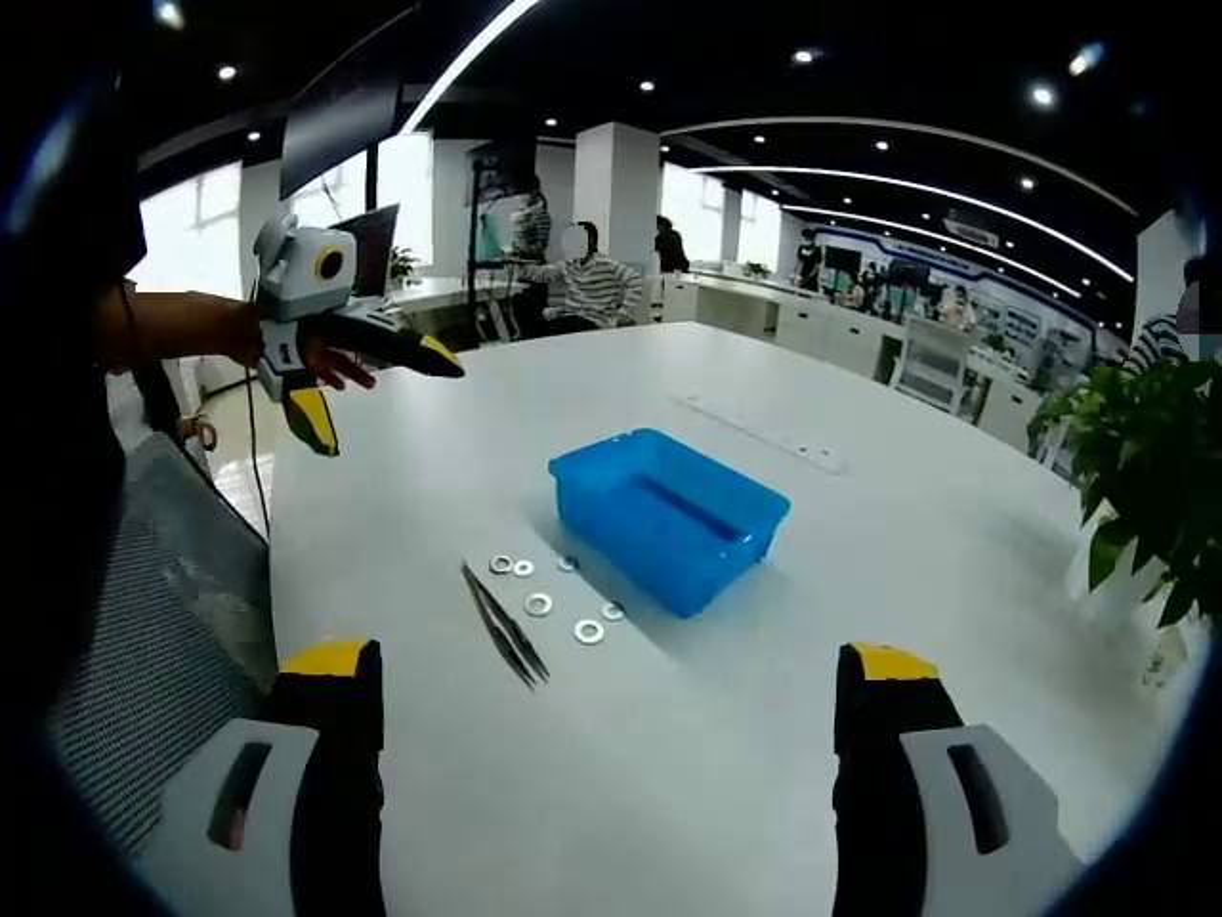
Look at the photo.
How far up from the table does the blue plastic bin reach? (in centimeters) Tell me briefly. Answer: I'd say 5.5 cm.
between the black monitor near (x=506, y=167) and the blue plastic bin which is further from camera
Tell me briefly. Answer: The black monitor sits farther back.
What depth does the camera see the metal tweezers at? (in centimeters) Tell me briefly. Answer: The metal tweezers sits about 24.0 cm away.
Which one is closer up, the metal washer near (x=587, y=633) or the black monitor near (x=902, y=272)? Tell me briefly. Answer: The metal washer is closest.
